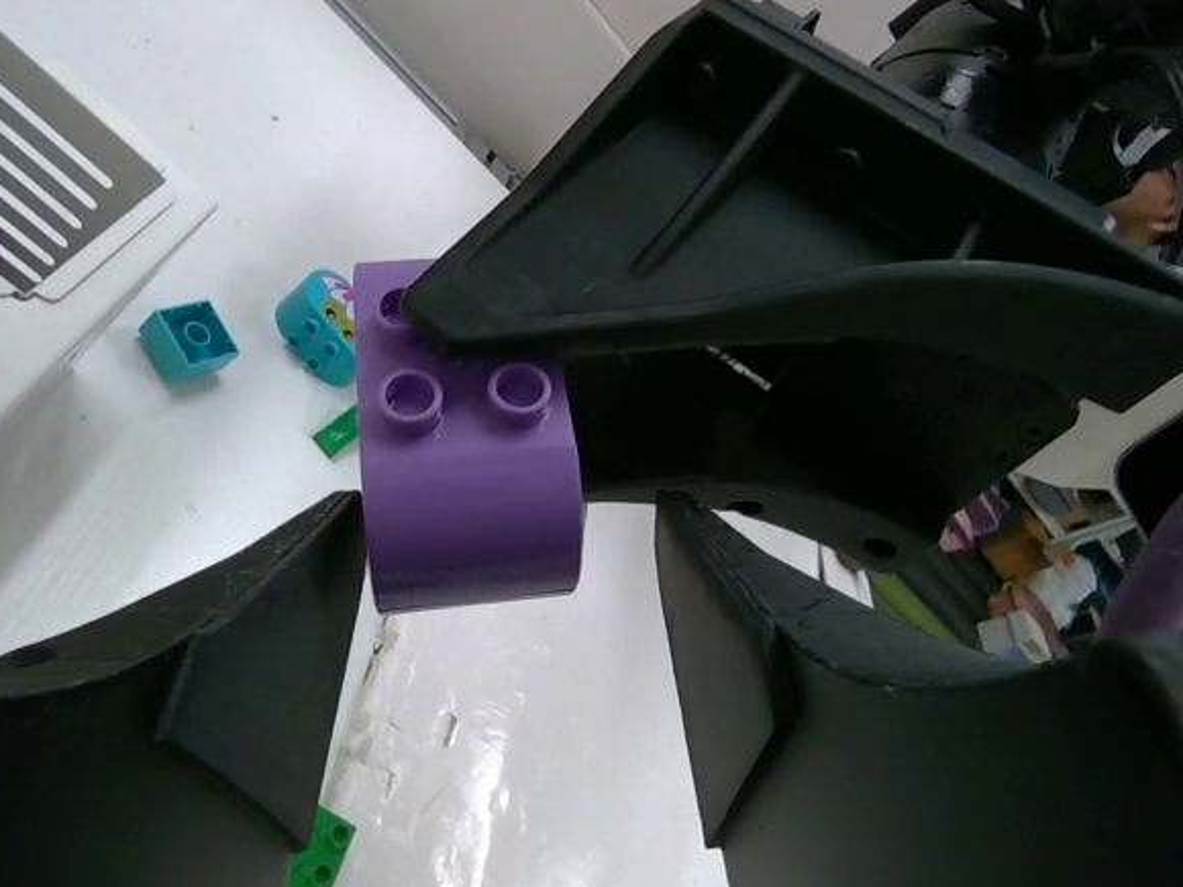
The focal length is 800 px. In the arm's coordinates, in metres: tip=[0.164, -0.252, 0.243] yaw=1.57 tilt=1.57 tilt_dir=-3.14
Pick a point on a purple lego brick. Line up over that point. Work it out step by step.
Purple lego brick: pixel (474, 498)
Where the gripper would land: (48, 765)
Error right in the image ≈ -0.024 m, after correcting for the viewing angle (in raw pixels, the point is right of the landing spot)
Error up in the image ≈ -0.018 m, after correcting for the viewing angle (in raw pixels, the point is above the landing spot)
Image right, in the arm's axes = (cos(yaw), sin(yaw)) = (cos(1.57), sin(1.57)) = (0.001, 1.000)
Image up, in the arm's axes = (-sin(yaw), cos(yaw)) = (-1.000, 0.001)
Move = error right × image right + error up × image up = -0.024 × (0.001, 1.000) + (-0.018) × (-1.000, 0.001) = (0.018, -0.024) m
New position = tip + move = (0.164, -0.252) + (0.018, -0.024) = (0.182, -0.276) m
Distance to move = √(0.018² + (-0.024)²) = 0.030 m
Lined up already (within 0.02 m)? 0.030 ≥ 0.02, so no
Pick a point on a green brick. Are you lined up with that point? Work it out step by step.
Green brick: pixel (333, 845)
Where the gripper would land: (48, 765)
Error right in the image ≈ 0.108 m
Error up in the image ≈ -0.014 m
Image right, in the arm's axes = (cos(yaw), sin(yaw)) = (cos(1.57), sin(1.57)) = (0.001, 1.000)
Image up, in the arm's axes = (-sin(yaw), cos(yaw)) = (-1.000, 0.001)
Move = error right × image right + error up × image up = 0.108 × (0.001, 1.000) + (-0.014) × (-1.000, 0.001) = (0.014, 0.108) m
New position = tip + move = (0.164, -0.252) + (0.014, 0.108) = (0.178, -0.144) m
Distance to move = √(0.014² + 0.108²) = 0.109 m
Lined up (within 0.02 m)? 0.109 ≥ 0.02, so no
